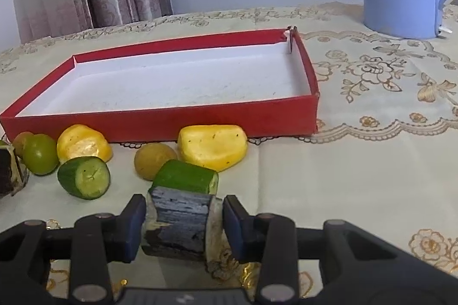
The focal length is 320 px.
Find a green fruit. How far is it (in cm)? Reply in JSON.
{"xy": [85, 178], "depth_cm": 21.7}
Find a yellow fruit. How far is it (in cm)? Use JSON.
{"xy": [78, 141], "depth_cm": 25.5}
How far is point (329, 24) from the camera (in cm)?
50.4
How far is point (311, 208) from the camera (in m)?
0.182
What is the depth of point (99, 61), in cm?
45.1
